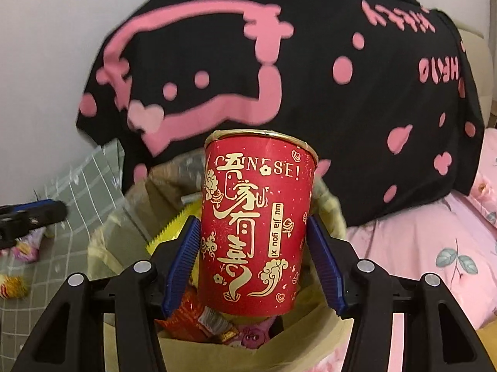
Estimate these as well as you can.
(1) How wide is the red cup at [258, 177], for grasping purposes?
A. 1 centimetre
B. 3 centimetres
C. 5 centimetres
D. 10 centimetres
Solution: C.
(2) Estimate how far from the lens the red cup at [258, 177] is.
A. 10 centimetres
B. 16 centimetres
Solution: A.
